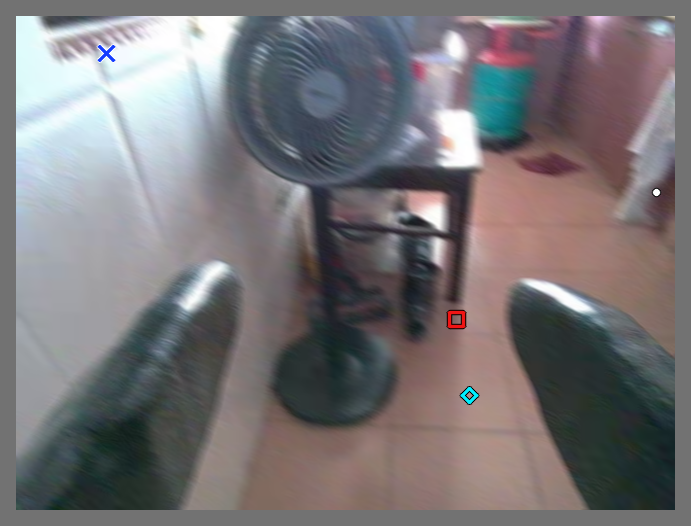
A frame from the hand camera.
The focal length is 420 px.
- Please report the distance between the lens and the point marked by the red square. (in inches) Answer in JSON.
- {"answer_in": 43.5}
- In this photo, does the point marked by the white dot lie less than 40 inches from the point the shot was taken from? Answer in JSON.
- {"answer": false}
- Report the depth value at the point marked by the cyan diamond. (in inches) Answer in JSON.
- {"answer_in": 36.3}
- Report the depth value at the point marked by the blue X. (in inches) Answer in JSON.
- {"answer_in": 15.0}
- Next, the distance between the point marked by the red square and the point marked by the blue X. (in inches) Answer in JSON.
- {"answer_in": 37.3}
